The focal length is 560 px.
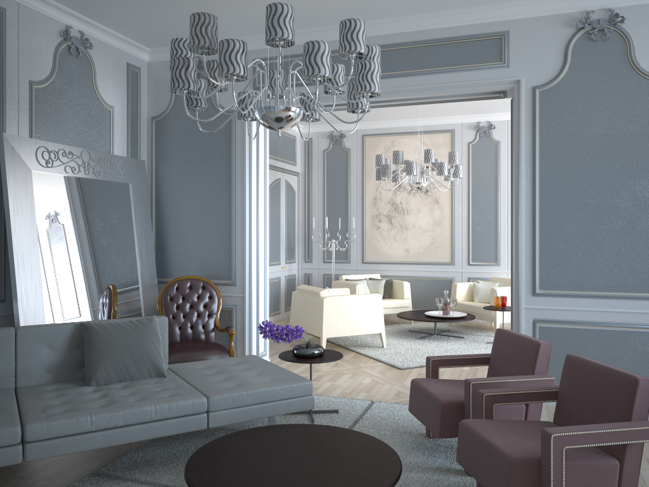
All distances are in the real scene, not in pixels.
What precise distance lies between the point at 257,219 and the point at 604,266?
8.53ft

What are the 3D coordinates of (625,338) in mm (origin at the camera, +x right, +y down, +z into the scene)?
(1977, 686, 3686)

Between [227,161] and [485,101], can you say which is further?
[485,101]

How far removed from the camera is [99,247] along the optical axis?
417 cm

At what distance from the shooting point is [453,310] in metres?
6.35

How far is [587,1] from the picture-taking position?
3.74 metres

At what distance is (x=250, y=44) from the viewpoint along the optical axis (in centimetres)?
456

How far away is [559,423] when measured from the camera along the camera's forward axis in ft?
8.13

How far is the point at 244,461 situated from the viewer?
230 centimetres

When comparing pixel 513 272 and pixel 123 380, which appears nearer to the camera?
pixel 123 380

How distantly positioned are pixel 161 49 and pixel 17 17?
130 cm

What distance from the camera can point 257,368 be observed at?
10.9 ft

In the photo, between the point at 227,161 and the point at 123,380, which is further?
the point at 227,161

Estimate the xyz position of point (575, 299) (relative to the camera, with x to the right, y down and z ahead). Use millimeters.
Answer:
(1692, 444, 3783)

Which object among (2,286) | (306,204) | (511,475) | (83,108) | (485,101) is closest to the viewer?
(511,475)

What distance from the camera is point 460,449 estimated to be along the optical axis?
2.41 m

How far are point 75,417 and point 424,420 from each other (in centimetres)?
167

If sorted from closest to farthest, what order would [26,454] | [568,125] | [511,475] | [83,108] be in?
[511,475]
[26,454]
[568,125]
[83,108]

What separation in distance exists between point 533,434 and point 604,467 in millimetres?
287

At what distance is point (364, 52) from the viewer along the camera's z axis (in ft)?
7.71

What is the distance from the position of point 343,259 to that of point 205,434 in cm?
503

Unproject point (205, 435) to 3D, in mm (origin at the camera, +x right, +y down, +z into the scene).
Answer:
(-683, 1159, 3231)

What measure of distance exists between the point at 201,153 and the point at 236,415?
2.55 metres
